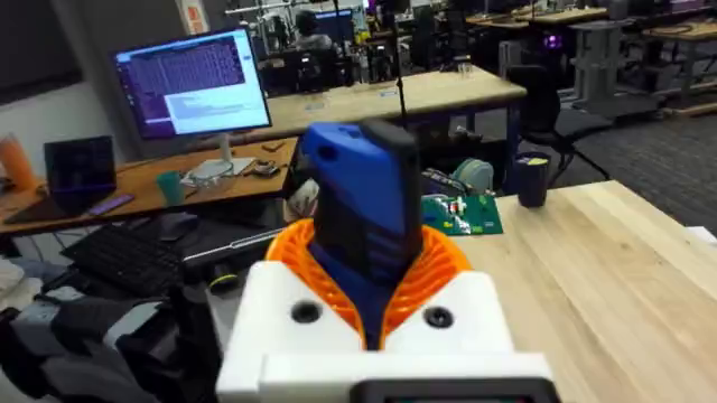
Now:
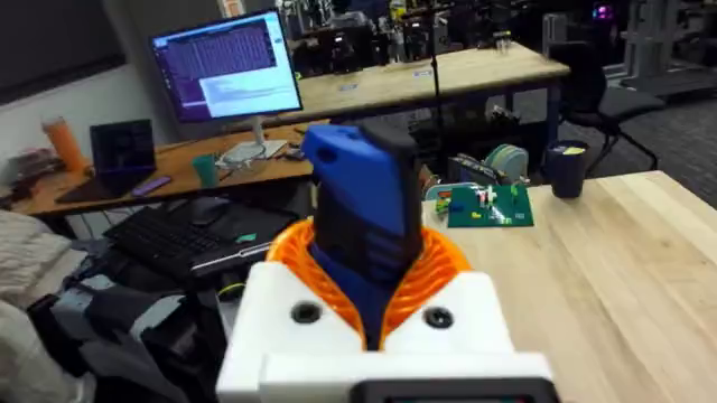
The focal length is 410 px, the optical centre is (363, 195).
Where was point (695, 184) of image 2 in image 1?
[643, 198]
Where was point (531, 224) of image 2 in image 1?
[500, 231]
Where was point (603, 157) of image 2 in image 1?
[559, 174]
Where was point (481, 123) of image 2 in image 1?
[445, 141]
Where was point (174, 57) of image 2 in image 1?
[137, 73]
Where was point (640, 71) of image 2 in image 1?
[589, 94]
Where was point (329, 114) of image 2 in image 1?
[297, 132]
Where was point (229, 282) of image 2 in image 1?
[220, 274]
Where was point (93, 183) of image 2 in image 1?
[46, 202]
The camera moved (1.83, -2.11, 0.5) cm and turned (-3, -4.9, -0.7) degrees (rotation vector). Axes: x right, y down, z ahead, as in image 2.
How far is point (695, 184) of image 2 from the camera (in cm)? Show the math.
Match in image 1: (643, 198)
Lens distortion: small
Corrected for the turn = (643, 198) rotated by (3, 4.9, 0.7) degrees = (698, 180)
Disparity in y = 180 - 184 = -4 px, too small to triangulate
Depth ≈ 221.8 cm
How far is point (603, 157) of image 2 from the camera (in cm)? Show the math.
Match in image 1: (559, 174)
Lens distortion: small
Corrected for the turn = (559, 174) rotated by (3, 4.9, 0.7) degrees = (605, 154)
Disparity in y = 154 - 157 = -3 px, too small to triangulate
Depth ≈ 259.0 cm
